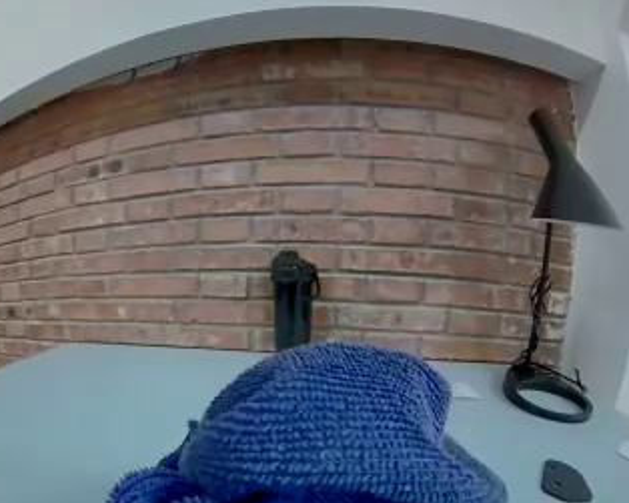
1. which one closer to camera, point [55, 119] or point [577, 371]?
point [577, 371]
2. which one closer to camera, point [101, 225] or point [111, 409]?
point [111, 409]
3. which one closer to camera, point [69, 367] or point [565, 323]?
point [69, 367]
